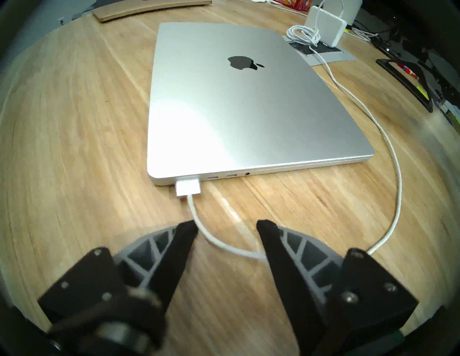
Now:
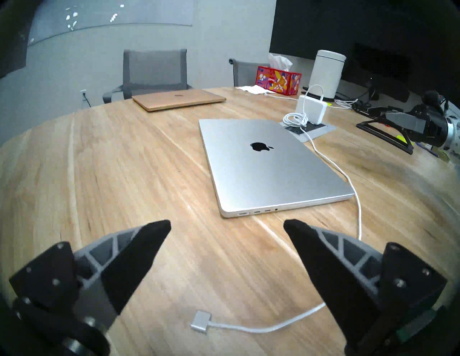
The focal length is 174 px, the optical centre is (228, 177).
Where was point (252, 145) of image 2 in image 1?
[231, 59]
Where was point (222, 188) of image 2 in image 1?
[159, 134]
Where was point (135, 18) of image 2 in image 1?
out of view
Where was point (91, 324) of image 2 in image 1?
on the gripper
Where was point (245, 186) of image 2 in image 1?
[202, 132]
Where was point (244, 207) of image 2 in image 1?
[190, 169]
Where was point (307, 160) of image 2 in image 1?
[314, 92]
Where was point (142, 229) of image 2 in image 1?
on the gripper
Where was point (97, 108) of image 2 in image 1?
[53, 32]
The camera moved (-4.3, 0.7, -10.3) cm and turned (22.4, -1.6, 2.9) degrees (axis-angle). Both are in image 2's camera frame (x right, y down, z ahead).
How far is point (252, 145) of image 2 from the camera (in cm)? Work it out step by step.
In image 1: (231, 59)
Lens distortion: too large to triangulate
Depth ~ 35.4 cm
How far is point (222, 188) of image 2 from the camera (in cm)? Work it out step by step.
In image 1: (159, 134)
Lens distortion: small
With the camera's turn undone = (159, 134) rotated by (-22.4, 1.6, -2.9) degrees = (165, 206)
Shift in x = 165 - 222 = -57 px
Pixels from centre = 165 - 228 = -63 px
Depth = (focal length * move right - pixels from centre * move ahead) / shift = (174 * (-4.3) - (-63) * (-10.3)) / (-57) = (-748.2 - 648.9) / (-57) = -1397.1 / (-57) = 24.5 cm
